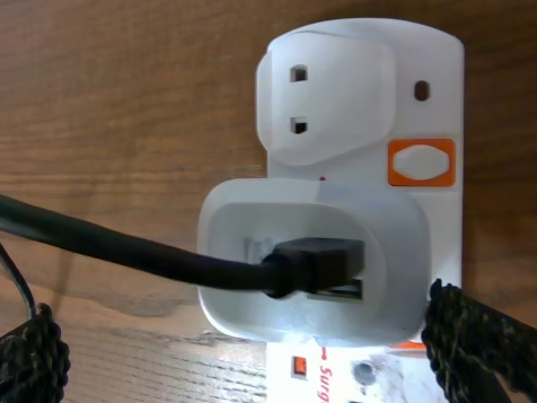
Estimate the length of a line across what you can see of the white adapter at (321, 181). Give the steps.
Physical span ~ 7.7 cm
Opposite edges: (230, 180), (461, 183)
Span in pixels = sqrt((461 - 230)**2 + (183 - 180)**2) = 231 px
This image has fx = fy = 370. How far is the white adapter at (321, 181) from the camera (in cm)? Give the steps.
Distance = focal length * physical span / span in pixels = 370 * 7.7 / 231 = 12.3 cm
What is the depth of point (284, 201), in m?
0.10
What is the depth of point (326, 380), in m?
0.13
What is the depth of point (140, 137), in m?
0.19
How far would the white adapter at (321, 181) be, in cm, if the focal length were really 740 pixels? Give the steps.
Distance = focal length * physical span / span in pixels = 740 * 7.7 / 231 = 24.7 cm
